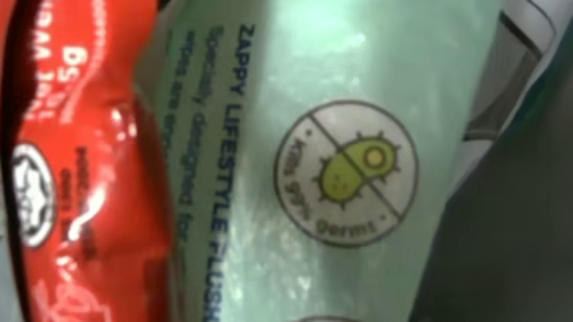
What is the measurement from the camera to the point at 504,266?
4.22 inches

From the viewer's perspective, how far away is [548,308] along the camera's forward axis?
0.350 feet

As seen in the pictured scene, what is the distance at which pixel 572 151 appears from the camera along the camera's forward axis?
0.103 m

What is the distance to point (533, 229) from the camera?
10.6cm

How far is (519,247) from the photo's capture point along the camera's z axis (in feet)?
0.349

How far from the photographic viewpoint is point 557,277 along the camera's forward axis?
106 millimetres

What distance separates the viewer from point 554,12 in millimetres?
84

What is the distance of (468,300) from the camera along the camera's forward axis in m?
0.109
